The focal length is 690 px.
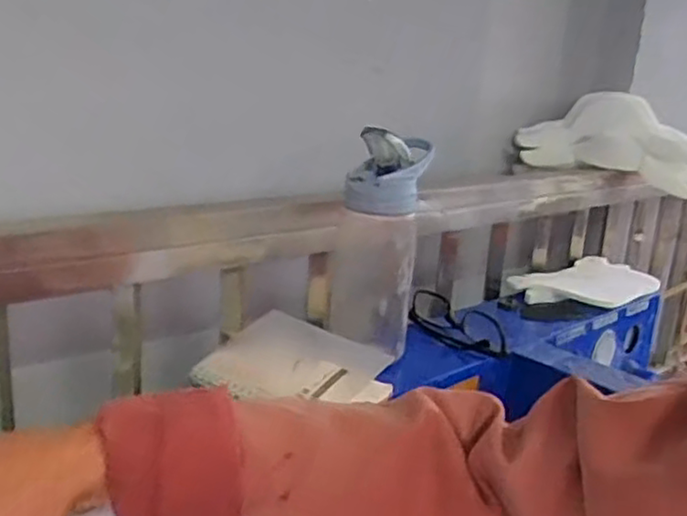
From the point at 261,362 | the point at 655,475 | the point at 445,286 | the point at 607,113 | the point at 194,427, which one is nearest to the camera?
the point at 655,475

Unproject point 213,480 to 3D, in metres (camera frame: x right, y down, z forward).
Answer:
(-0.066, 0.113, 0.352)

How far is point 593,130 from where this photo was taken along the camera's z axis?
1.057 m

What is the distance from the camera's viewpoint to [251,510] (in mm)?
351

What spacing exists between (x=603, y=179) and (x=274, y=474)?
2.551 feet

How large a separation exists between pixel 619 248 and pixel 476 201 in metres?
0.478

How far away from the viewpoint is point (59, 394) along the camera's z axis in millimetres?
604

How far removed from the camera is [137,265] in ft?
1.752

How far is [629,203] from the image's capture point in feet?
3.536

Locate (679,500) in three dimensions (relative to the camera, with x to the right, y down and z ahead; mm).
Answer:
(132, 95, 273)

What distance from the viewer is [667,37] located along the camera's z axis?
39.11 inches

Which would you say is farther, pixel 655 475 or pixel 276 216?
pixel 276 216

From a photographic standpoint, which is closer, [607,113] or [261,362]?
[261,362]

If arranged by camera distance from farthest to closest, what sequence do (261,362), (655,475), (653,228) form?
(653,228)
(261,362)
(655,475)

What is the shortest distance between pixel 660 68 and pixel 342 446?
35.40 inches

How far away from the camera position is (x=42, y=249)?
47.5cm

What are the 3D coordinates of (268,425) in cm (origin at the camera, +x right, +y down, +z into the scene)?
(-4.0, 9.0, 37.1)

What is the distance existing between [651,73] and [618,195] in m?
0.190

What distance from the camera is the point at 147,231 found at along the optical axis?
21.44 inches

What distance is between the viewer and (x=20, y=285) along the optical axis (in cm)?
47.6

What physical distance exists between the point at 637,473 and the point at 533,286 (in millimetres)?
603

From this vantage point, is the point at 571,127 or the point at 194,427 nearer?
the point at 194,427

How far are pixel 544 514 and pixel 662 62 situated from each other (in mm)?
890
